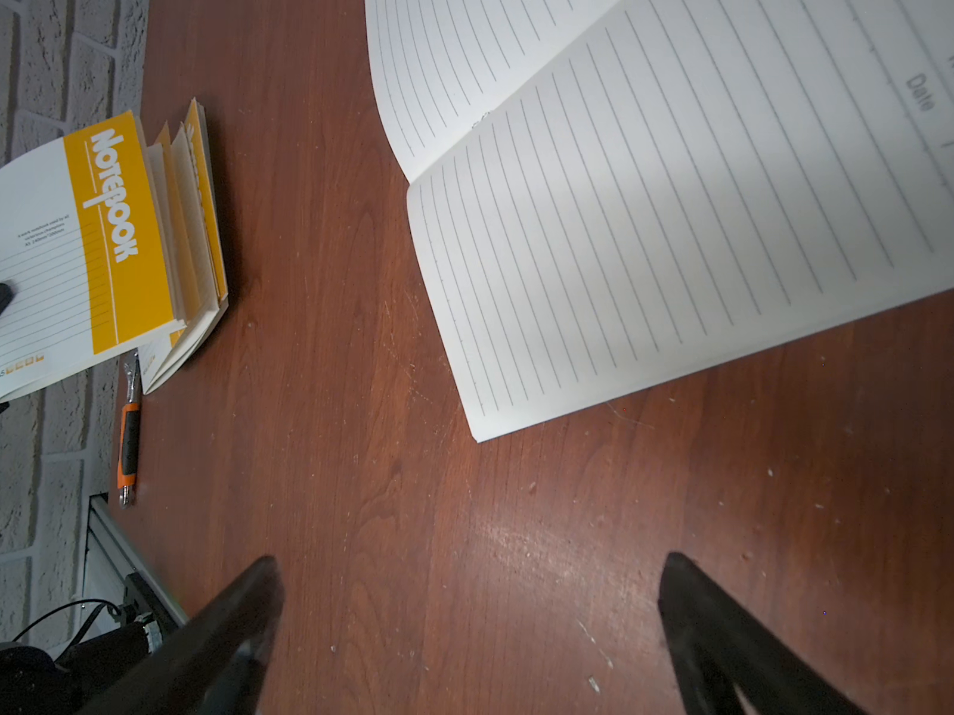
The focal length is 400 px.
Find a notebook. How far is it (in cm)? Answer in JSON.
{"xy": [96, 254], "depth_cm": 31.6}
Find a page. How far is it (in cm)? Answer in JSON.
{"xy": [752, 170], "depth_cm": 13.1}
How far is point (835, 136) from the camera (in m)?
0.119
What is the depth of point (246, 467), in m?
0.323
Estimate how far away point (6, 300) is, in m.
0.307
